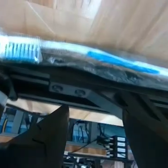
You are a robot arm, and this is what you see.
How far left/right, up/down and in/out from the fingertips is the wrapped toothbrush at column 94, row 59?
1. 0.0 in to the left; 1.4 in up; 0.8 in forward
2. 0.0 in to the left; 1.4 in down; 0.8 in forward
1. 0.0 in to the left; 1.4 in up; 0.8 in forward
